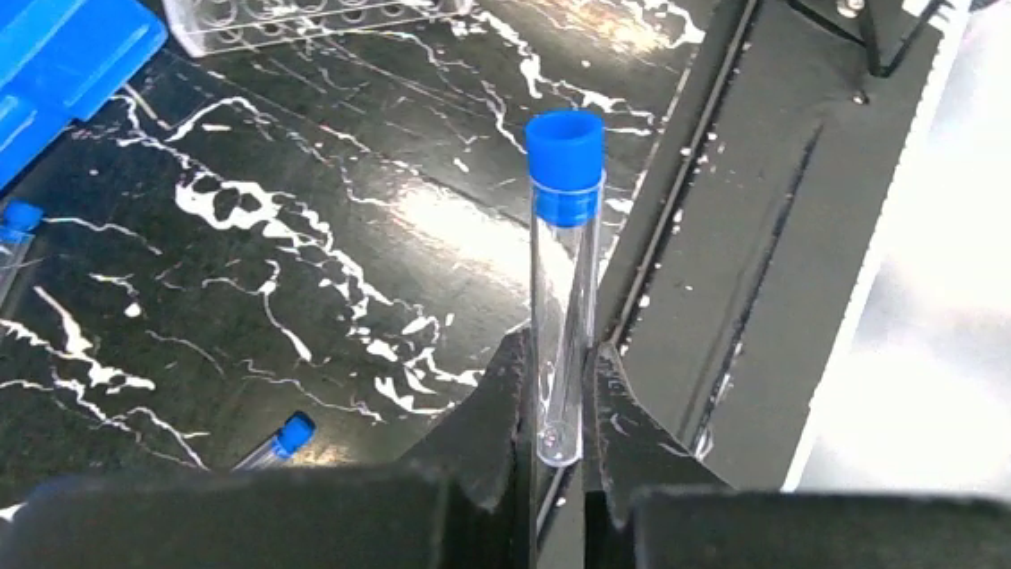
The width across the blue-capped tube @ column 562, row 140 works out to 1.3 centimetres.
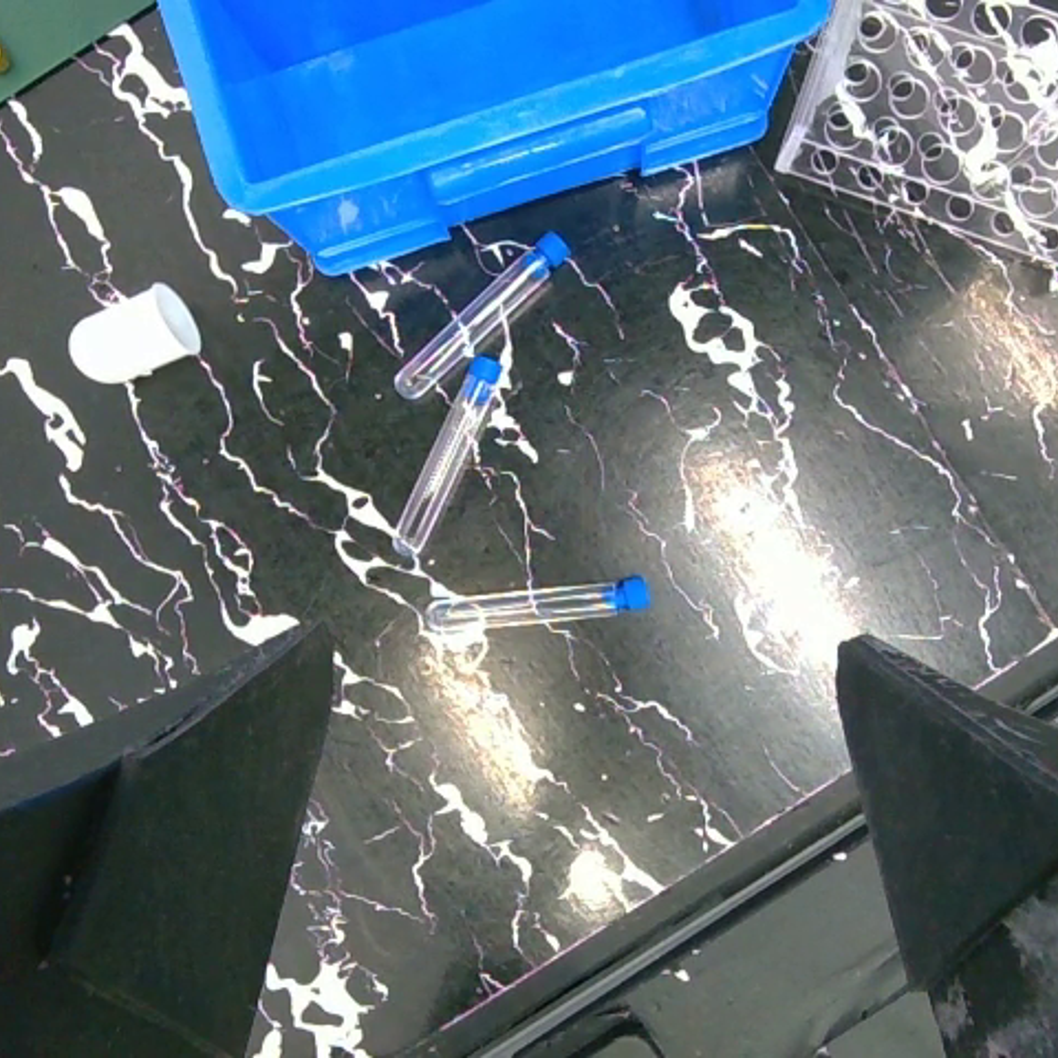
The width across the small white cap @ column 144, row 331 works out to 2.8 centimetres.
